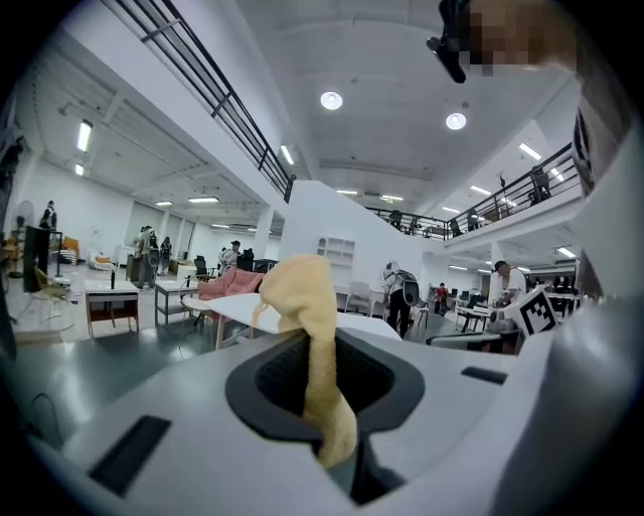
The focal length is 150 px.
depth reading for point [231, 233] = 19.5 feet.
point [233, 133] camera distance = 6.4 feet.
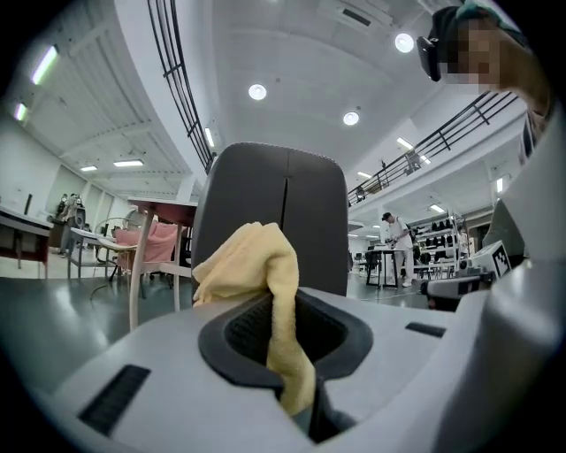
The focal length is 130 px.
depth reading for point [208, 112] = 10.4 feet.
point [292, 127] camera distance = 17.1 feet.
